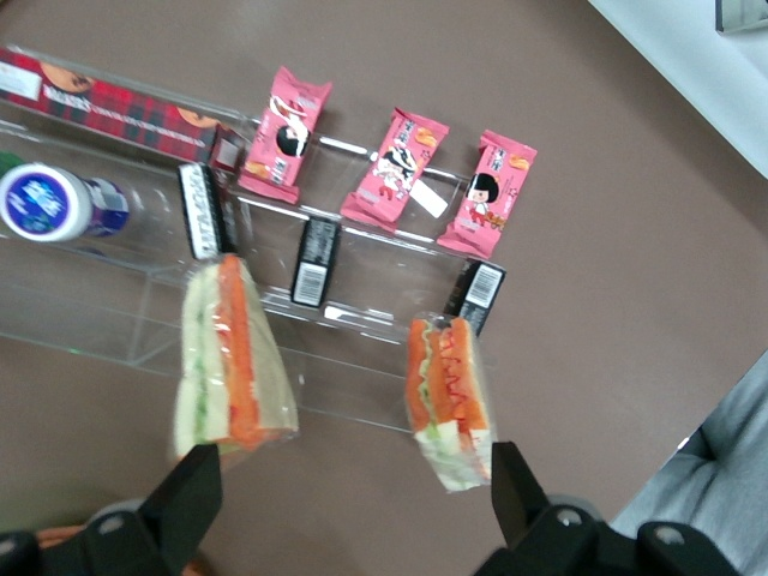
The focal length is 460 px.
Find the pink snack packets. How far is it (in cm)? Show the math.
Pixel: (391, 169)
Edges: (365, 222), (423, 117)
Size in pixels = √((423 − 365)² + (222 − 117)²) = 120 px
True size ≈ 11.7 cm
Distance from the camera = focal length × true size / size in pixels = 460 × 11.7 / 120 = 44.9 cm
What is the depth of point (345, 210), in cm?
46.3
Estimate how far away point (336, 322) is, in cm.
51.8
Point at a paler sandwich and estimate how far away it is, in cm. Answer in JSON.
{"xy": [228, 360], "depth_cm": 30.0}
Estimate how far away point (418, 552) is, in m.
0.558
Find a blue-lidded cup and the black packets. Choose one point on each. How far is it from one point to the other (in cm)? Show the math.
Blue-lidded cup: pixel (49, 202), depth ≈ 32.7 cm
Black packets: pixel (315, 261), depth ≈ 37.2 cm
Gap in the image plane ≈ 18.8 cm
Depth gap = 37.2 − 32.7 = 4.5 cm
Total distance = √(gap in the image plane² + depth gap²) = √(18.8² + 4.5²) = 19.3 cm
